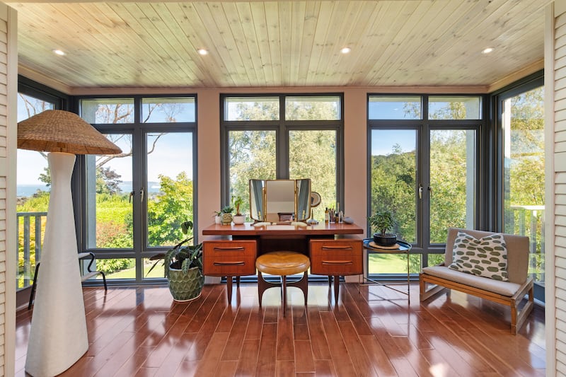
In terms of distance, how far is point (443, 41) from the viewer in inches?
82.7

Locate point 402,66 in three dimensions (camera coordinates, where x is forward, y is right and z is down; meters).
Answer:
(2.57, 1.36, -1.39)

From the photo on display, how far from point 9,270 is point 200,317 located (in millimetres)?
1495

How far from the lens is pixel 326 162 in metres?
3.18

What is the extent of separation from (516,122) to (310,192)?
2.69 metres

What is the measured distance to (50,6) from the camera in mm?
1662

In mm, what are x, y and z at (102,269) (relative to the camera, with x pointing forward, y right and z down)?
(3139, -2523, 1126)

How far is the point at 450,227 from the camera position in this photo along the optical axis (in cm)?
304

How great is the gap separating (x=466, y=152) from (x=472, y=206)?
0.76 meters

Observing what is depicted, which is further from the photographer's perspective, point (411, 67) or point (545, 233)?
point (411, 67)

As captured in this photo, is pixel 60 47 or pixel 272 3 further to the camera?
pixel 60 47

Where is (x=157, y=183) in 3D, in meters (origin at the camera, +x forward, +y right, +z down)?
(3.16, -1.77, -0.07)

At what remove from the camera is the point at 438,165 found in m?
3.18

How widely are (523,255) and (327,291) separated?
2.05 meters

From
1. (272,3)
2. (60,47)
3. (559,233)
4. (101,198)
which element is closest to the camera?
(559,233)

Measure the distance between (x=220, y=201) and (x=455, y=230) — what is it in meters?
3.03

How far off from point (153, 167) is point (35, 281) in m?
1.69

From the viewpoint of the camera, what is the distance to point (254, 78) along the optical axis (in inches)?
111

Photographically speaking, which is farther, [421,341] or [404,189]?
[404,189]

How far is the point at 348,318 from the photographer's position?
2229mm

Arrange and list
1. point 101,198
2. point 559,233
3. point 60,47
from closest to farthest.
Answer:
point 559,233
point 60,47
point 101,198

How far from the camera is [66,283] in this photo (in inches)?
64.2

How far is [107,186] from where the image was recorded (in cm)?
314
